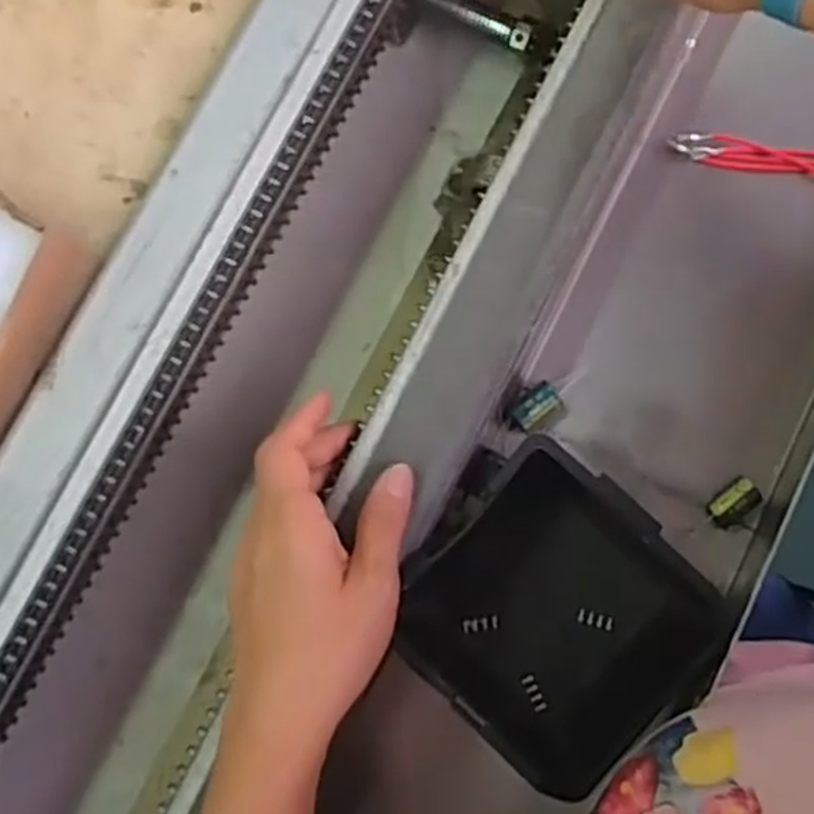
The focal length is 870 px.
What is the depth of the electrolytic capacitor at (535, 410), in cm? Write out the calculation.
Edges: (512, 428), (556, 389)
Physical size ≈ 3.2 cm
Apparent size = √((556 - 512)² + (428 - 389)²) = 59 px
Distance = focal length × physical size / apparent size = 870 × 3.2 / 59 = 47.2 cm
